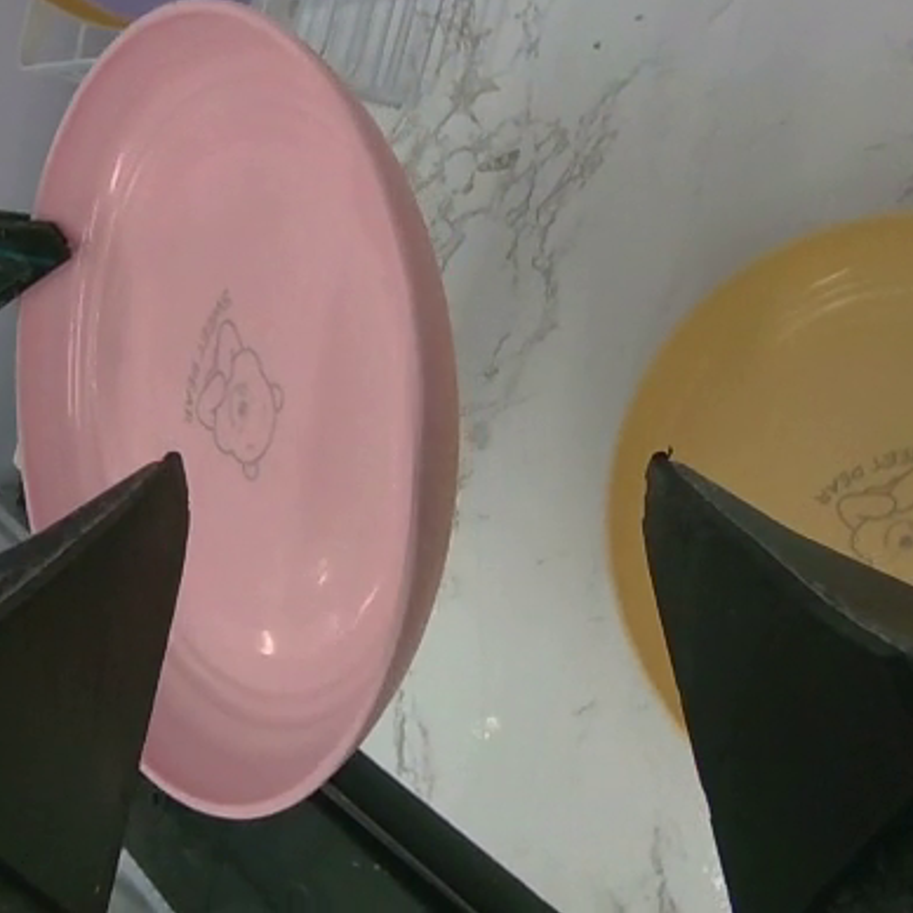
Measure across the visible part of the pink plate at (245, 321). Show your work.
Actual size ≈ 18.1 cm
Opposite edges: (238, 8), (238, 817)
Size in the image = 817 - 8 = 809 px
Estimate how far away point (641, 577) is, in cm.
33.6
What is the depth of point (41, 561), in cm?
10.1
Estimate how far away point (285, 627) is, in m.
0.228
